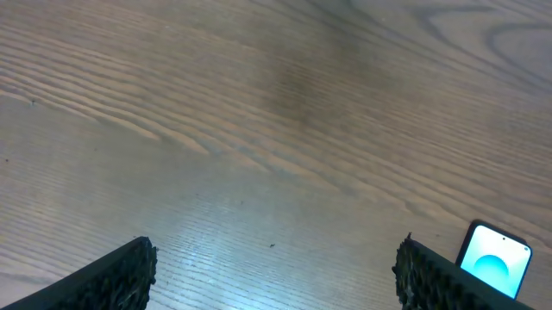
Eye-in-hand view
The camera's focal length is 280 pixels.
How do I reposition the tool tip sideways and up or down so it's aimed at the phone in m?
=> 0.254 metres right, 0.175 metres down
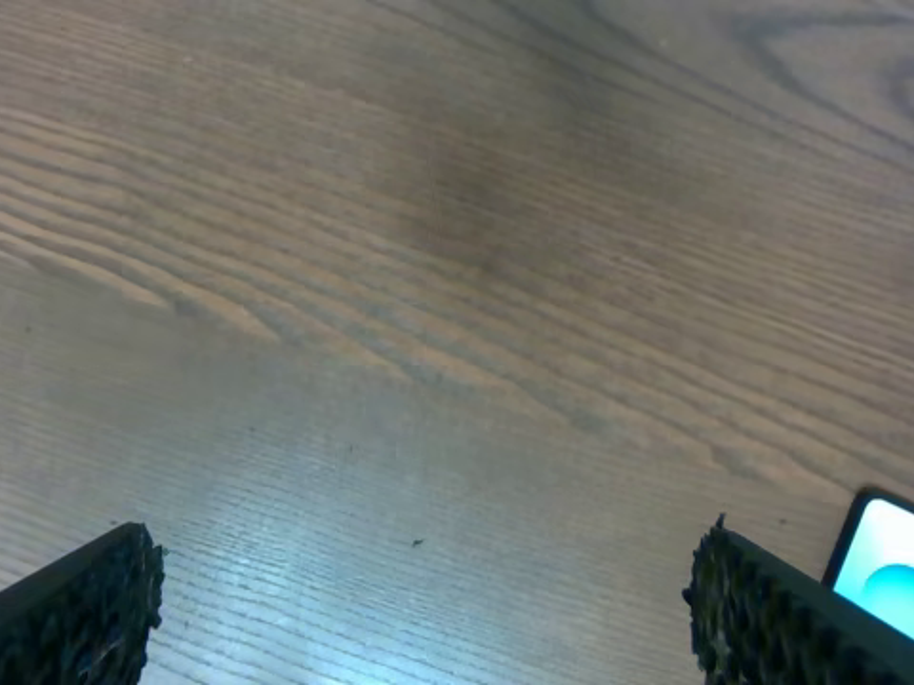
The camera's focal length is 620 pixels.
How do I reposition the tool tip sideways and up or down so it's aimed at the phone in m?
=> 0.254 metres right, 0.174 metres down
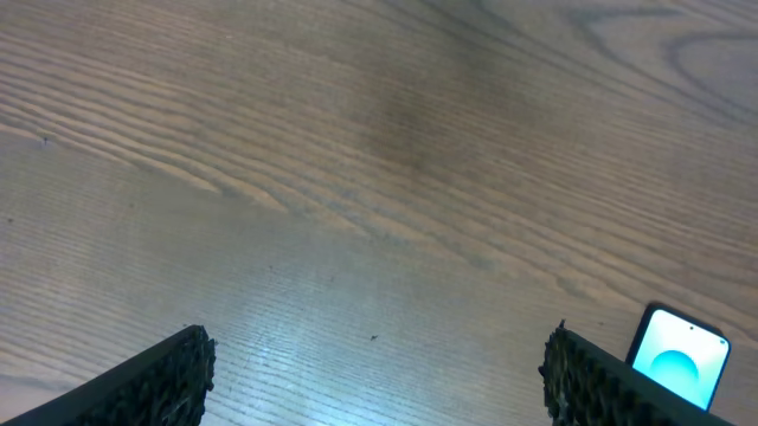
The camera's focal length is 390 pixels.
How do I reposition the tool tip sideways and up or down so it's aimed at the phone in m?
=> 0.254 metres right, 0.175 metres down
